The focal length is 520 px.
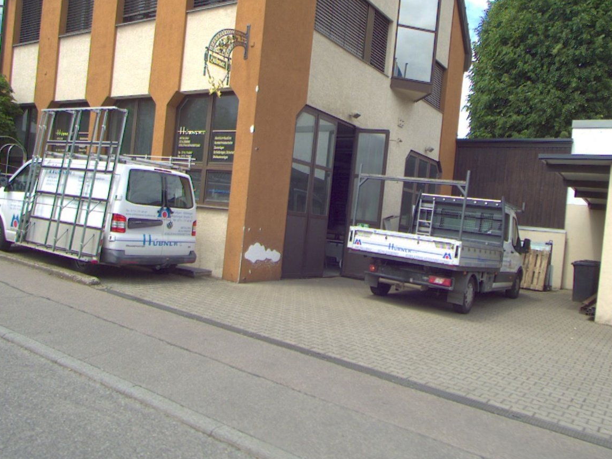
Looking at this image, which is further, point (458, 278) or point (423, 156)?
point (423, 156)

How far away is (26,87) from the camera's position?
593 inches

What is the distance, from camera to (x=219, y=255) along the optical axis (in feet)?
34.2

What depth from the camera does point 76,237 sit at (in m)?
8.69

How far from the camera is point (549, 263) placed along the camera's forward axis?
1507 centimetres

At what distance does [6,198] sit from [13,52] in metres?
7.30

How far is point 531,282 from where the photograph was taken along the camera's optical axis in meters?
15.1

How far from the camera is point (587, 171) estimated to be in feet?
37.1

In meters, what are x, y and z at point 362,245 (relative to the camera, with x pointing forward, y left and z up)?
(9.83, -1.05, -0.28)

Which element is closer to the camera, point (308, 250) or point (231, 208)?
point (231, 208)

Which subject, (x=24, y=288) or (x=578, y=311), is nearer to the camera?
(x=24, y=288)

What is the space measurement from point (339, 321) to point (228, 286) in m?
2.63

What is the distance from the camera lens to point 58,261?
399 inches

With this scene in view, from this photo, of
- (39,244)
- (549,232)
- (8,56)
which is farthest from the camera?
(549,232)

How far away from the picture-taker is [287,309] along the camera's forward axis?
316 inches

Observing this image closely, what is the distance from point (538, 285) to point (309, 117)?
8437 mm

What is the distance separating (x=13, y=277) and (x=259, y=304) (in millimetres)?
3689

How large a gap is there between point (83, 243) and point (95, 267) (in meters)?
0.54

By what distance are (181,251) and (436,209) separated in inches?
230

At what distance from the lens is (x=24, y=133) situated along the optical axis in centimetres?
1640

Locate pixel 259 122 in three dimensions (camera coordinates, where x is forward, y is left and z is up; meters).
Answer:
(10.01, 0.88, 1.96)

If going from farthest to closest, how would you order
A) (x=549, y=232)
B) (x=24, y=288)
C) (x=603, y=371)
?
1. (x=549, y=232)
2. (x=24, y=288)
3. (x=603, y=371)

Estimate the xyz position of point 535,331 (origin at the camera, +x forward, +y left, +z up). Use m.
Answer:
(8.93, -3.96, -1.68)
